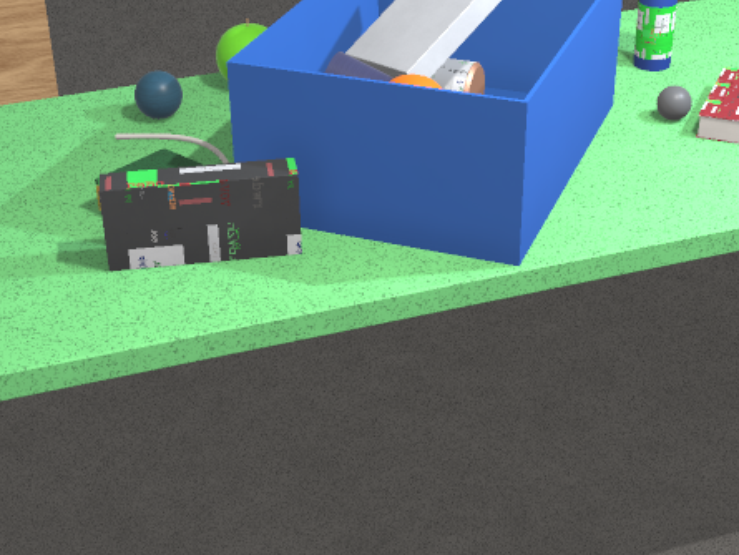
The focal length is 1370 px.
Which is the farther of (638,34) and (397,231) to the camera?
(638,34)

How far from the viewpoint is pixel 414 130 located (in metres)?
1.291

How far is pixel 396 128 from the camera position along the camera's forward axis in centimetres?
129.7

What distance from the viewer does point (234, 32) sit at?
1666 millimetres

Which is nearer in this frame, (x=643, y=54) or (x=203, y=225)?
(x=203, y=225)

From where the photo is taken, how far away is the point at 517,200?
1287 millimetres

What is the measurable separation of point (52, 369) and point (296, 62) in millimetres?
466

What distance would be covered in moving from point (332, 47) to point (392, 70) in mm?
139

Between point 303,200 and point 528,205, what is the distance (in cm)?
22.8

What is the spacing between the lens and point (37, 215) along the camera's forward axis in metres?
1.427

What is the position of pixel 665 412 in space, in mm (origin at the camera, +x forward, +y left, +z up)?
(2123, -455, -209)

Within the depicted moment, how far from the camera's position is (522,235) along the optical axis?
1.311 m

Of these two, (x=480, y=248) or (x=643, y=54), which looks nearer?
(x=480, y=248)

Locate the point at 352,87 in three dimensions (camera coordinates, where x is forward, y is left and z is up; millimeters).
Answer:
(1292, 16, 179)

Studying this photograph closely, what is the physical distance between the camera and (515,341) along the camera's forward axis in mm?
2298

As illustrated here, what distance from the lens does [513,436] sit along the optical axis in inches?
81.79

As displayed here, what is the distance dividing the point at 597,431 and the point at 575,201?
735 mm
